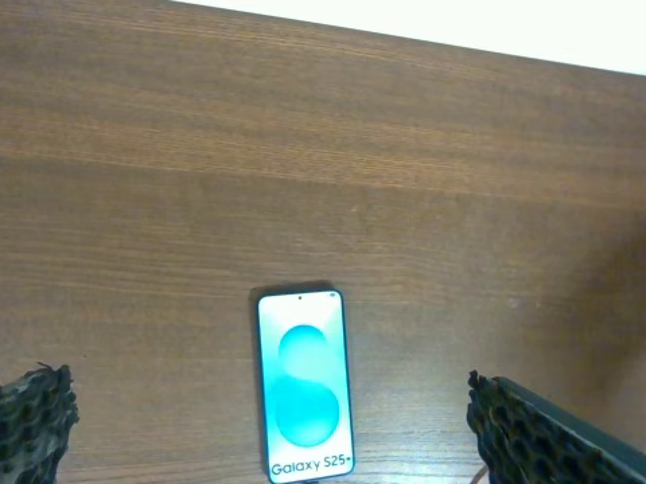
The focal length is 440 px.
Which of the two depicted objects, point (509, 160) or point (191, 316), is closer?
point (191, 316)

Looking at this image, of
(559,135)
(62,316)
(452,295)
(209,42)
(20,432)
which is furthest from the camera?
(559,135)

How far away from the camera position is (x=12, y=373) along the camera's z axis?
1.026ft

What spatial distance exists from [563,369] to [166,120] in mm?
444

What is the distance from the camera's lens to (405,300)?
0.410 m

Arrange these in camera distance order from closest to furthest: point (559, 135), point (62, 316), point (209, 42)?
point (62, 316)
point (209, 42)
point (559, 135)

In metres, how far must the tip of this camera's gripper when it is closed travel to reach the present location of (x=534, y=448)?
0.051

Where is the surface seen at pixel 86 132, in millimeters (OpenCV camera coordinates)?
(-194, -90, 342)

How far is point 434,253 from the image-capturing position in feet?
1.384

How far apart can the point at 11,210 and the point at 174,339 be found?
0.540 ft

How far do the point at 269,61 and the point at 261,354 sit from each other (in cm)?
25.8

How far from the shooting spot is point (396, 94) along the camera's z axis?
0.424 meters

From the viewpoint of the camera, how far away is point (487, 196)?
44.3 centimetres

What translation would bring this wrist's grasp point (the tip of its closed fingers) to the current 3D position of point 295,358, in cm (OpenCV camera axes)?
(-1.4, 6.3, 27.1)

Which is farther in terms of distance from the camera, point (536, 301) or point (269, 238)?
point (536, 301)

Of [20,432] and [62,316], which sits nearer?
[20,432]

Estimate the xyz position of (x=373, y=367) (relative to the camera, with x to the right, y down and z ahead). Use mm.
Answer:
(44, 112, 396)

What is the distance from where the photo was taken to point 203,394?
0.352 m

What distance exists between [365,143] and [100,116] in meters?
0.233

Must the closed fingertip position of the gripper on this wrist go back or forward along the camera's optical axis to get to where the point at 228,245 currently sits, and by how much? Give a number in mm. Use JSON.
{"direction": "forward", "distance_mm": 273}

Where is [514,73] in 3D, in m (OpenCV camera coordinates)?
(0.194, -0.172, 0.463)

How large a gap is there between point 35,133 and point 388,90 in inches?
12.26

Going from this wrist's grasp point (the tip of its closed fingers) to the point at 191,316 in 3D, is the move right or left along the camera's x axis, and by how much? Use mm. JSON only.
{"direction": "left", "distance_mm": 99}

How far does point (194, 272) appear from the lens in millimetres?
358

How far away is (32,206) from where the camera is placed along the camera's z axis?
1.069 feet

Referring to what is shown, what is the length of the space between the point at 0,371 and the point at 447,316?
14.95 inches

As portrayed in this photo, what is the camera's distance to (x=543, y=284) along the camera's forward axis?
0.453 metres
